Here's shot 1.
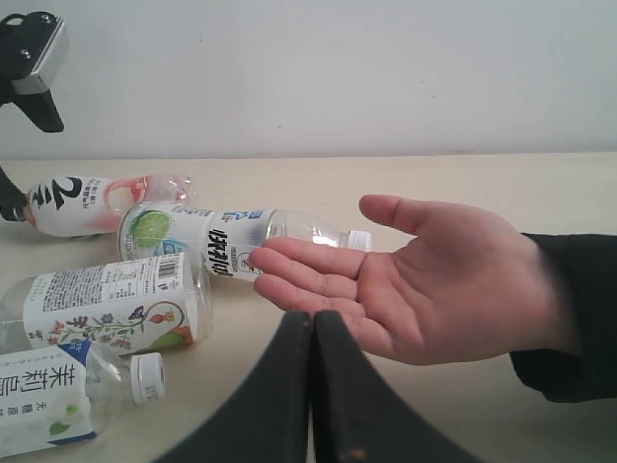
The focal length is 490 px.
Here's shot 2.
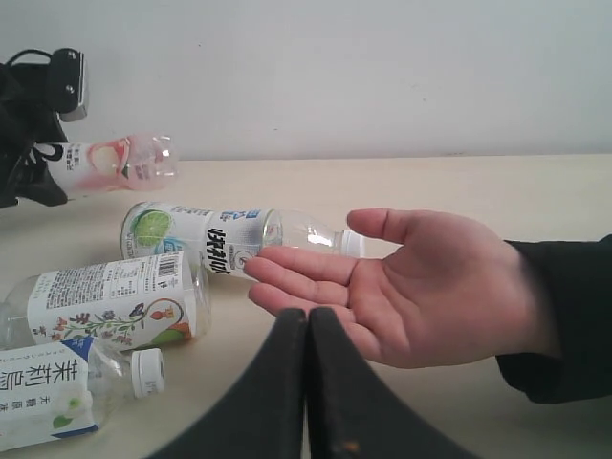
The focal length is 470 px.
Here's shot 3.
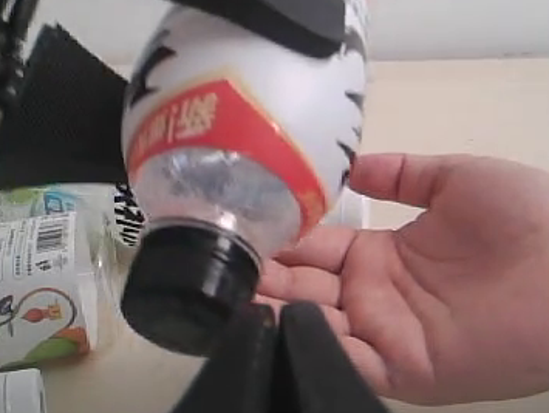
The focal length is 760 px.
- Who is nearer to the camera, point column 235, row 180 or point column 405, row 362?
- point column 235, row 180
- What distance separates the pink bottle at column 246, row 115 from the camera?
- 6.2 in
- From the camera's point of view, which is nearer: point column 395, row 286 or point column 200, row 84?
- point column 200, row 84
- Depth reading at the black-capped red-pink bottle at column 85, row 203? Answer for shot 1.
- 18.7 in
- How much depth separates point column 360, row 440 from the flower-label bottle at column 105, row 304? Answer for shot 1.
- 10.7 in
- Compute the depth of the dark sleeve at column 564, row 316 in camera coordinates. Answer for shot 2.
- 8.4 in
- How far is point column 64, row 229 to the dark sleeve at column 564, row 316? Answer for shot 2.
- 20.6 in
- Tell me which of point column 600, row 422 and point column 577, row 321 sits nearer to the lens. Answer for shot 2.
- point column 577, row 321
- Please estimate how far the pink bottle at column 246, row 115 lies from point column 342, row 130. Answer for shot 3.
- 1.0 in
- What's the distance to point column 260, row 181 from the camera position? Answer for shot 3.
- 6.3 in
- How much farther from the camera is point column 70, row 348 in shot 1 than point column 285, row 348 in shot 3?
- 8.1 in
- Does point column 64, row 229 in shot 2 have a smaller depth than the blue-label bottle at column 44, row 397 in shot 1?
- no
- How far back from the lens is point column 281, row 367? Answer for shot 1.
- 3.5 in
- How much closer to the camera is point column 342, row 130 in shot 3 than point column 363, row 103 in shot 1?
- 18.8 in
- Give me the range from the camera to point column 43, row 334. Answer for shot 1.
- 13.1 in
